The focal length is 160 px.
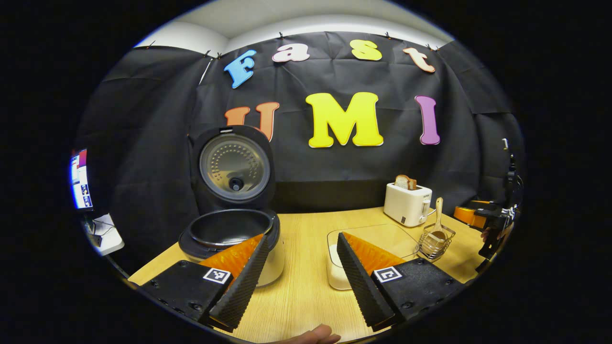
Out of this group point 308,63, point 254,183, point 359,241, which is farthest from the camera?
point 308,63

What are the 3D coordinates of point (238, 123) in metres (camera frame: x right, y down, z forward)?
(-0.355, -0.304, 0.712)

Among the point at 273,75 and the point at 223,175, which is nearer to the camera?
the point at 223,175

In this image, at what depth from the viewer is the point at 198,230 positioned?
0.264 meters

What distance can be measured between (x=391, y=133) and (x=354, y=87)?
0.995 ft

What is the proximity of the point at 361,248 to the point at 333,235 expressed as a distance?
1.398 feet

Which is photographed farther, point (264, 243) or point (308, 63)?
point (308, 63)

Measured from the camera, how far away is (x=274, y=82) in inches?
26.55

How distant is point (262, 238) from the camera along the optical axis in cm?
13.2

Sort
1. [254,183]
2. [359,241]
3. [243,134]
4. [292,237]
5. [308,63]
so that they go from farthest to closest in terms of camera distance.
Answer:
[308,63] > [292,237] > [254,183] > [243,134] > [359,241]

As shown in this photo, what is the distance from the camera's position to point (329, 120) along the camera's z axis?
62.7 cm

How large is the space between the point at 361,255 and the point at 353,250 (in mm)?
10

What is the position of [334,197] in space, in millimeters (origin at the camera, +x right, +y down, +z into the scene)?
(138, 127, 690)

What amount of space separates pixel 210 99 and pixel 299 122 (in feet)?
2.019

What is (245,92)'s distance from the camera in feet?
2.287

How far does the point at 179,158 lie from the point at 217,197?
58.4 cm

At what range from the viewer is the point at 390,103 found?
0.564 meters

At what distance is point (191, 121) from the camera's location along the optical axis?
0.690m

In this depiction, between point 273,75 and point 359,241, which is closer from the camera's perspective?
point 359,241

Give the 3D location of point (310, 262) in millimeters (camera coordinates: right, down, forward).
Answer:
(12, 273, 342)

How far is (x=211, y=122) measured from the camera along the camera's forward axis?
0.707 meters

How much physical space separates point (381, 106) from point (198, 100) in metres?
1.060

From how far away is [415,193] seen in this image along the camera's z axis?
424 millimetres
